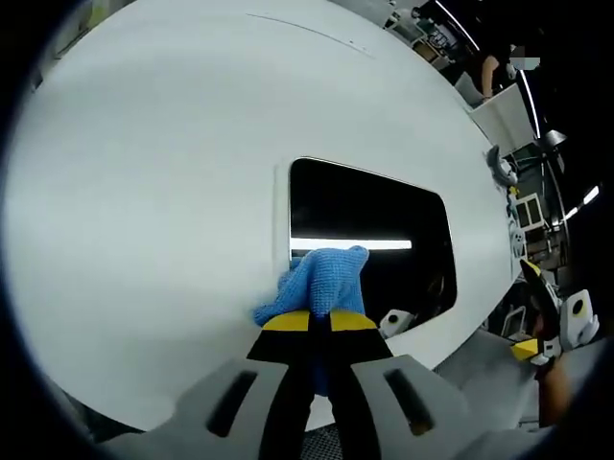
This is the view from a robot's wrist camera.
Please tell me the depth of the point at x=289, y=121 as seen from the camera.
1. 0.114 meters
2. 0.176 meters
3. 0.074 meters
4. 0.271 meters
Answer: 2.
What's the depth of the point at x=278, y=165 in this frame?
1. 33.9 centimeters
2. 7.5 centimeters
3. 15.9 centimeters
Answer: 3.
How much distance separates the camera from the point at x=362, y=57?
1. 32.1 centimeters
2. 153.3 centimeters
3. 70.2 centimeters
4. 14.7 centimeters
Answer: 1.
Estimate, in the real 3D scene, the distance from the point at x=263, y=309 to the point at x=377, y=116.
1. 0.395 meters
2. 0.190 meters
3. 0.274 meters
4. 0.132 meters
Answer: 3.
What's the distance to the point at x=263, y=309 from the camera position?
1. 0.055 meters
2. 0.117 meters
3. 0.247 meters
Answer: 2.
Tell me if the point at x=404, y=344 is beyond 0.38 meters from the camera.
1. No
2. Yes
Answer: 1.
